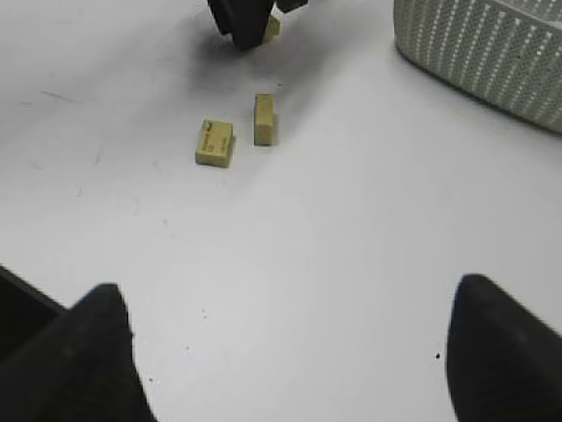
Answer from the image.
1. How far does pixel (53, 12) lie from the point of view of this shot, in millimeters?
About 515 mm.
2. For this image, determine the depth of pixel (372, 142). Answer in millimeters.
About 457 mm.
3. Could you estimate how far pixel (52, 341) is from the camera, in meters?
About 0.095 m.
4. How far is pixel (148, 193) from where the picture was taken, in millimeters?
About 414 mm.
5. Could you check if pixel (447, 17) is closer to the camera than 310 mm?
Nope.
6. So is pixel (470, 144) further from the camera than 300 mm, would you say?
Yep.
